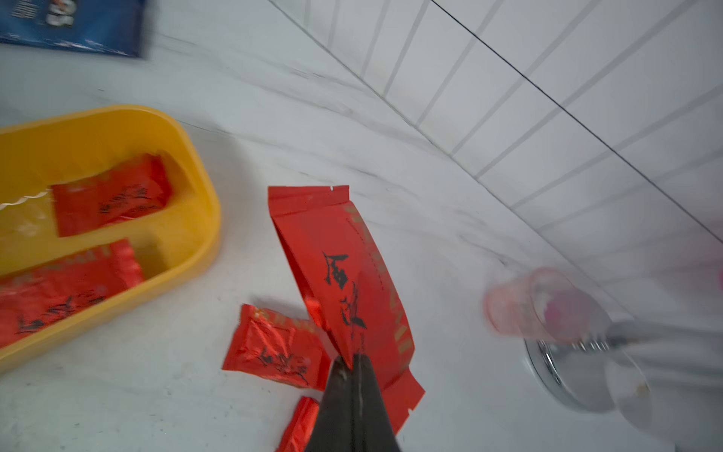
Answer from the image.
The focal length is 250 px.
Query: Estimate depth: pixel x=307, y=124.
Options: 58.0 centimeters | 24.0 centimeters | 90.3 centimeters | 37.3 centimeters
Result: 37.3 centimeters
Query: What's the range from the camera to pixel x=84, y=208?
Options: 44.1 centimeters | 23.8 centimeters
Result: 23.8 centimeters
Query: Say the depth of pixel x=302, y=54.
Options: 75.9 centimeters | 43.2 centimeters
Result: 43.2 centimeters
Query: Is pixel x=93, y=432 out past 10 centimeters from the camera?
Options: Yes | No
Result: Yes
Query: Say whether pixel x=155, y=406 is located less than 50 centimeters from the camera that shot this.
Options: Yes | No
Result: Yes
